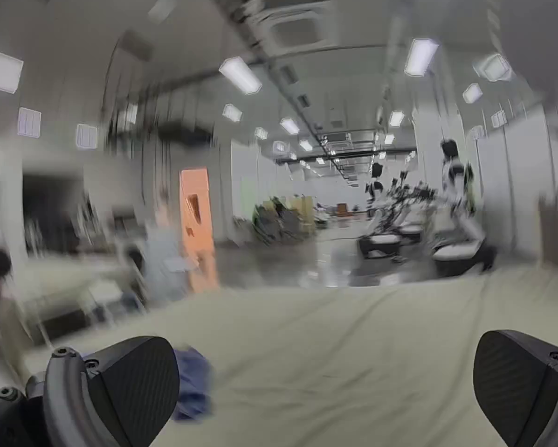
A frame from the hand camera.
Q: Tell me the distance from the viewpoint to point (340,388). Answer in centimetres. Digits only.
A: 54.2
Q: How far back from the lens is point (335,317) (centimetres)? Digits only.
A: 104.2
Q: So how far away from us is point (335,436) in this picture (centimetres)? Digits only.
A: 38.2
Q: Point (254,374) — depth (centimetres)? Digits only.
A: 70.4
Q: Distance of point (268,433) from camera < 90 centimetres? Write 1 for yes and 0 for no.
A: 1
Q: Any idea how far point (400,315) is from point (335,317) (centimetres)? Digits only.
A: 27.5
